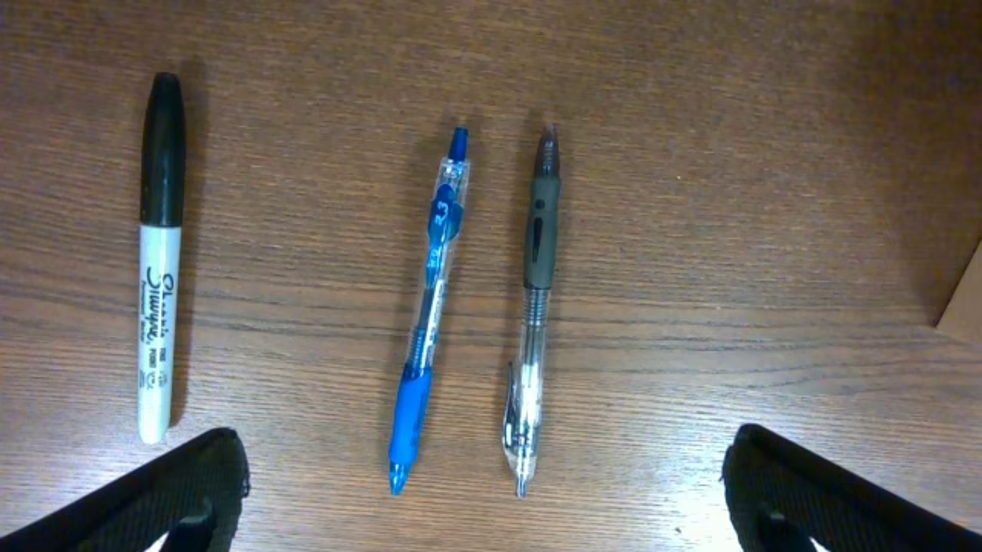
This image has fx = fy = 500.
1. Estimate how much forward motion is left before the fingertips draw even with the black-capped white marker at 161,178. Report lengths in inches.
Approximately 3.7 in
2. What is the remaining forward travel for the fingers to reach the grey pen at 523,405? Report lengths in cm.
Approximately 8.0 cm
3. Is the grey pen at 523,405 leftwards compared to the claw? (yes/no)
No
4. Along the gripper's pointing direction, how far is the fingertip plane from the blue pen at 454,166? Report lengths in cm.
Approximately 9.9 cm
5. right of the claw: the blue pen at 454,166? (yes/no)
No
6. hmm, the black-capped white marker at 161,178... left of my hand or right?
Left
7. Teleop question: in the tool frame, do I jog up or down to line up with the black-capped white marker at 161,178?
Up
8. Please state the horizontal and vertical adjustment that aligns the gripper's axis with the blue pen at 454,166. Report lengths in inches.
Left 0.5 in and up 1.2 in
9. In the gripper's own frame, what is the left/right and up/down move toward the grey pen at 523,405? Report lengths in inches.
Right 0.5 in and down 2.2 in
